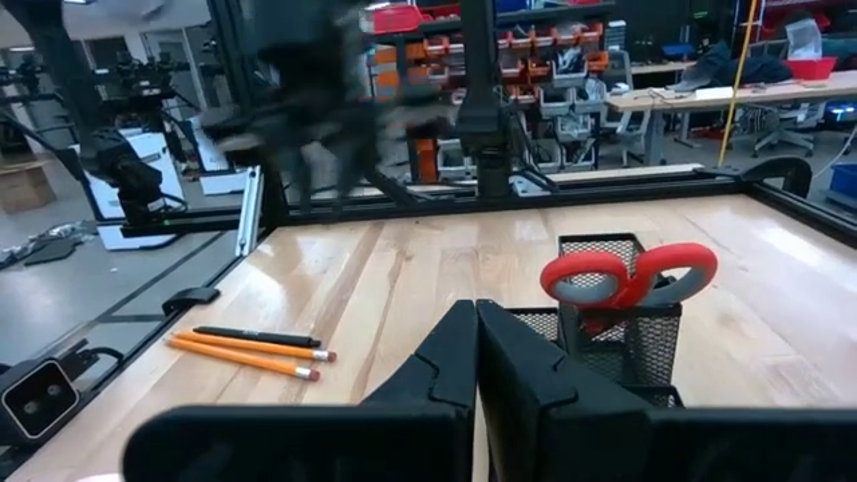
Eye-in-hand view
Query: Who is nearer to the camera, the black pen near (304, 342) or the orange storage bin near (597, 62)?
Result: The black pen
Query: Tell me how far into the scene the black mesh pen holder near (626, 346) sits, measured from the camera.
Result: Around 25.0 cm
